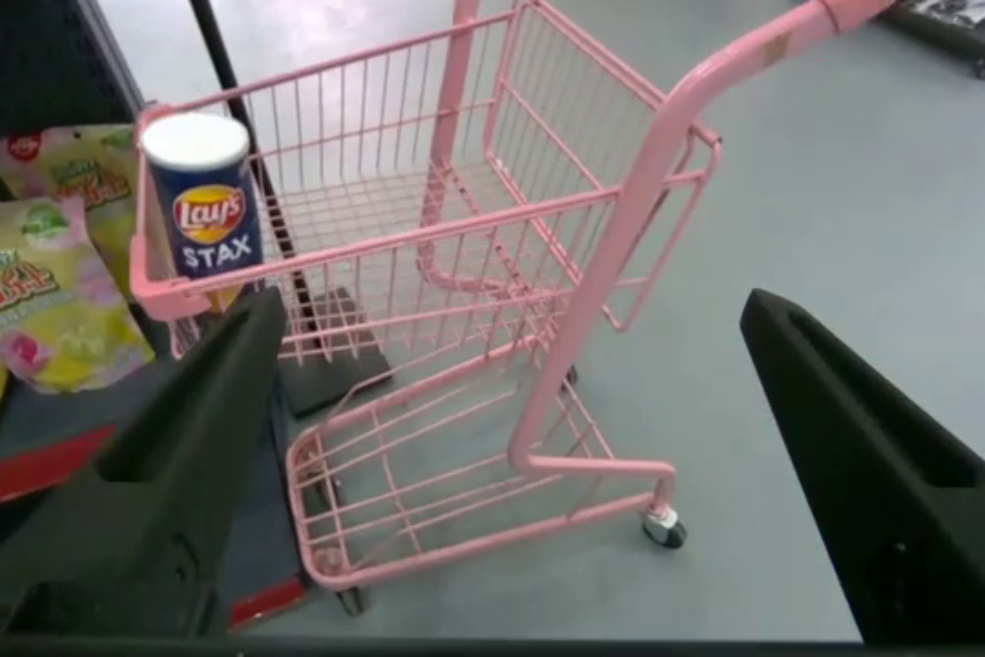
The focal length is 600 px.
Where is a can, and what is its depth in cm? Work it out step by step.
Pixel: (194, 143)
Opposite edges: (187, 113), (231, 270)
Size in the image = sqrt((231 - 187)^2 + (270 - 113)^2) = 163 px
Actual size ≈ 11.6 cm
Distance = focal length * actual size / size in the image = 600 * 11.6 / 163 = 42.7 cm
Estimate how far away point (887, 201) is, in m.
1.725
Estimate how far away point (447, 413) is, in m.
1.260
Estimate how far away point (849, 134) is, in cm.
195.9
